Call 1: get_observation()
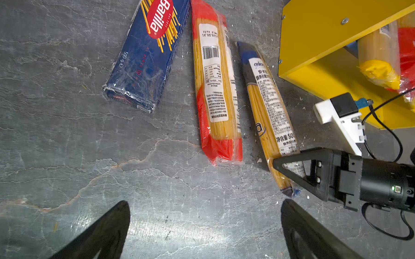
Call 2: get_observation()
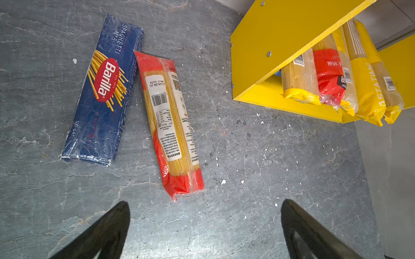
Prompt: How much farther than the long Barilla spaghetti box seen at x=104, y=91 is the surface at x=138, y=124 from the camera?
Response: about 0.05 m

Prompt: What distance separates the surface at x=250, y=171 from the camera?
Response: about 0.40 m

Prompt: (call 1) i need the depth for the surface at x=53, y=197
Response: about 0.19 m

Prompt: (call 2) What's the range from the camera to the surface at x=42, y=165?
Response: about 0.24 m

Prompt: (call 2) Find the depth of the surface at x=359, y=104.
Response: about 0.37 m

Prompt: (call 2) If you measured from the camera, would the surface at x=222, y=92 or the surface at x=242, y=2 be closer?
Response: the surface at x=222, y=92

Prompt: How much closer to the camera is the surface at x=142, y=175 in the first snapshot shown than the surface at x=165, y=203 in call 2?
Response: 0.07 m

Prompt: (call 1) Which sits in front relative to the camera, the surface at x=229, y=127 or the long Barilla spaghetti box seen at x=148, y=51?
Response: the long Barilla spaghetti box seen at x=148, y=51

